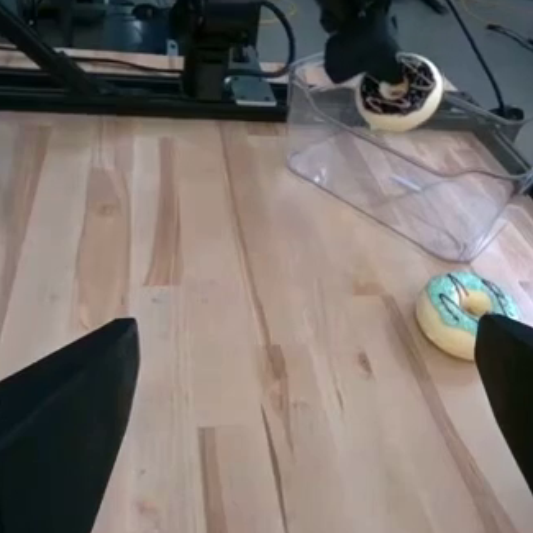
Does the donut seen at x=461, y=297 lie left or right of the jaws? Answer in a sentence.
Measured against the claw, the donut seen at x=461, y=297 lies right.
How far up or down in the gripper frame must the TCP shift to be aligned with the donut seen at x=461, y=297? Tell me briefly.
Go 5.0 inches down.
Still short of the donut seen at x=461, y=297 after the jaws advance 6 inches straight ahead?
yes
